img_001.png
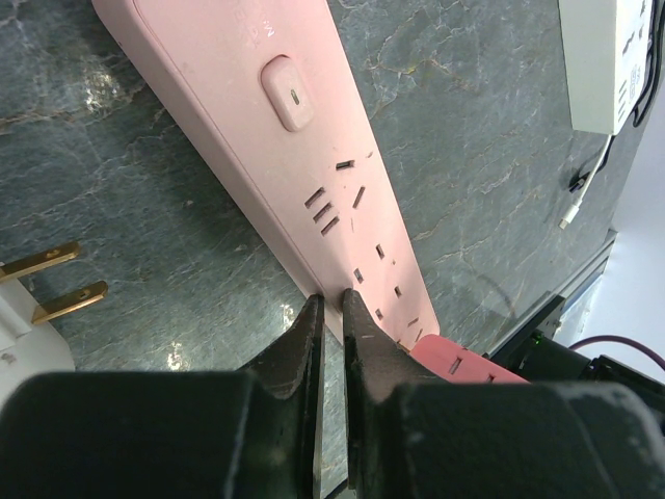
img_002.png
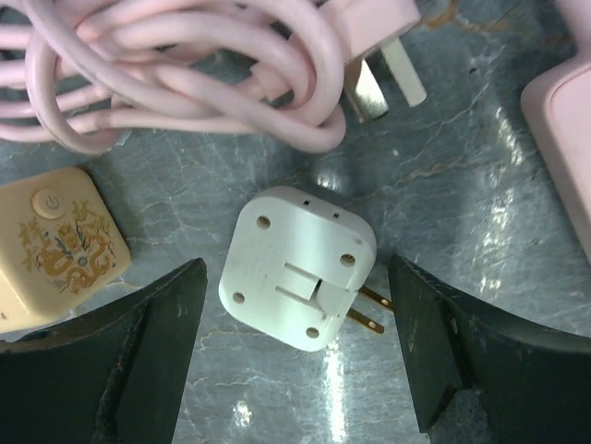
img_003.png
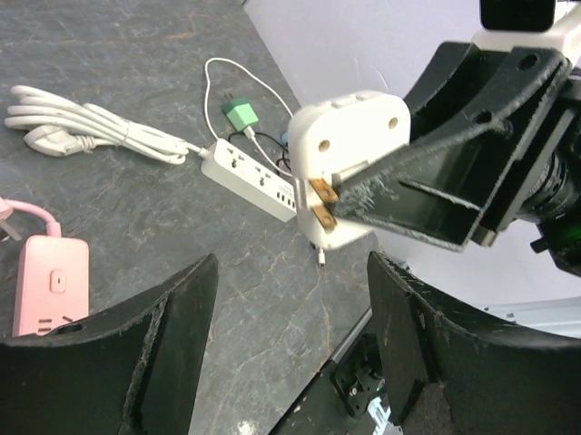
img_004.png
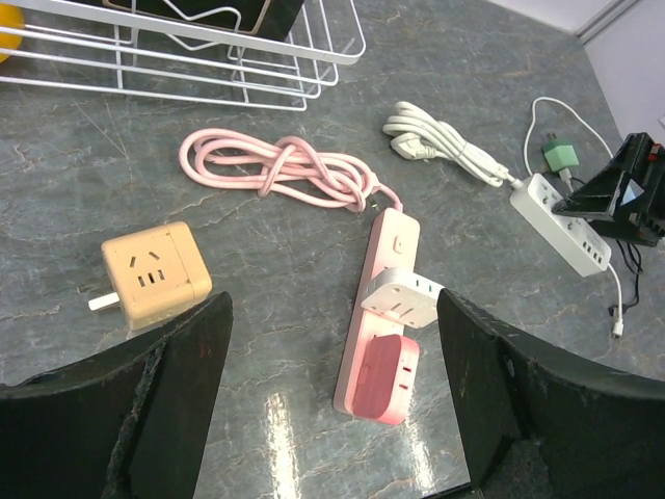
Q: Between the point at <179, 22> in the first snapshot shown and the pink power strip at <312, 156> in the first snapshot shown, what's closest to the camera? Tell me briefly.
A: I'd say the point at <179, 22> in the first snapshot shown.
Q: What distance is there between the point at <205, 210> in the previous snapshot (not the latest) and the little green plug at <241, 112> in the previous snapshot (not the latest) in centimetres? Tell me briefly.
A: Around 19.0 centimetres.
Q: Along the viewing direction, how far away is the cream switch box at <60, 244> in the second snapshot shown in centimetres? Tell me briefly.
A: Its depth is about 15.2 centimetres.
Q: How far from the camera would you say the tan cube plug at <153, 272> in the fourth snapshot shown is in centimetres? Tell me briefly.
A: Its depth is about 26.8 centimetres.
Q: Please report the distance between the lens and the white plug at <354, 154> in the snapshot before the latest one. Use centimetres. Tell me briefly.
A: Estimated at 14.7 centimetres.
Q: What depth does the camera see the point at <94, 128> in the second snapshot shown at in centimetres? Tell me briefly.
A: Around 14.4 centimetres.
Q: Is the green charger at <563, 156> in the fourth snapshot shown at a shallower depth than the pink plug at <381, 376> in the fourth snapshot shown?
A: No.
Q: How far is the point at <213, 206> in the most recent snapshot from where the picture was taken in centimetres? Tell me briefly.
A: It's about 36.2 centimetres away.
